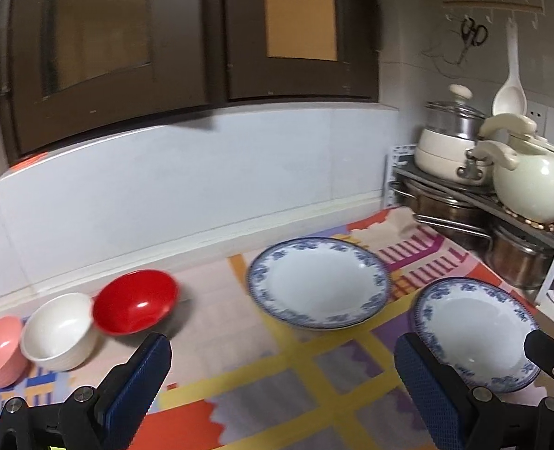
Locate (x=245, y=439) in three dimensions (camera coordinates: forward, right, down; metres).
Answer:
(0.212, -0.031, 0.199)

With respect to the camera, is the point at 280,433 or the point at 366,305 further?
the point at 366,305

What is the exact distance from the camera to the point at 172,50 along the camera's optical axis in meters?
0.302

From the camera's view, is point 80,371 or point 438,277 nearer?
point 80,371

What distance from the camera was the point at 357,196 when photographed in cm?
58.6

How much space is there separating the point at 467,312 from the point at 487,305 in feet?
0.160

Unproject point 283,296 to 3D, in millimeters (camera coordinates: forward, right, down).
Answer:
(397, 9, 101)

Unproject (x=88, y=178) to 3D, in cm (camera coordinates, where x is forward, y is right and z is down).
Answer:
(34.2, -26.9, -7.3)

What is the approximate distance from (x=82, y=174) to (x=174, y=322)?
0.250 metres

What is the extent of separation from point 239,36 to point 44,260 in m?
0.485

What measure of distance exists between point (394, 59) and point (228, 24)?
35.2 cm

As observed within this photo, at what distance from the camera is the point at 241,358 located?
0.303m

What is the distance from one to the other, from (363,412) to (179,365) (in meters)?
0.213

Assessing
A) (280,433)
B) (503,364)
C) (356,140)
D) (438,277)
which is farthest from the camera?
(356,140)

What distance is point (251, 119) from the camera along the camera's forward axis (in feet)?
1.388

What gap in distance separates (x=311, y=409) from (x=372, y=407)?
0.062 m

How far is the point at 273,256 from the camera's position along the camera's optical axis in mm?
474

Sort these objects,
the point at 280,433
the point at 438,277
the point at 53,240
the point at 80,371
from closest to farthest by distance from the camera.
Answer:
the point at 280,433
the point at 80,371
the point at 53,240
the point at 438,277

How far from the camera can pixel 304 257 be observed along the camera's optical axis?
18.75 inches

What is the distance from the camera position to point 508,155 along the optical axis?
275mm

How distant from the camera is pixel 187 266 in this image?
449 mm

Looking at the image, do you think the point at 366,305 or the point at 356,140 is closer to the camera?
the point at 366,305

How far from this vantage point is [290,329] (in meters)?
0.341
